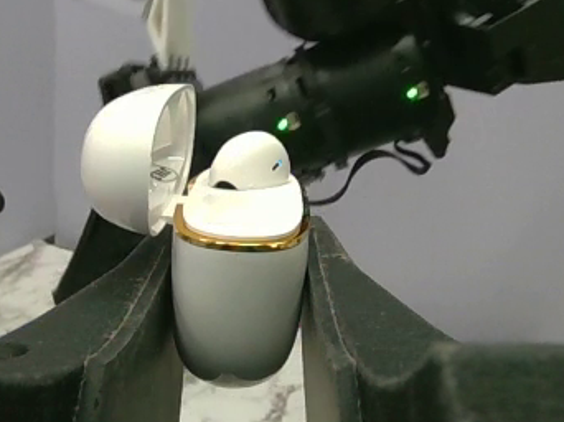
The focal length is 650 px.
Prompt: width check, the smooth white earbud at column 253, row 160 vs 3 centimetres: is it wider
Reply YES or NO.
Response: NO

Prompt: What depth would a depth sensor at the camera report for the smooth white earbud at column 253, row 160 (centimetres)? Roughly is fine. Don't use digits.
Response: thirteen centimetres

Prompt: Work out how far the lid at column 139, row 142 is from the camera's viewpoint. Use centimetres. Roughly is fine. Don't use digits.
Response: twelve centimetres

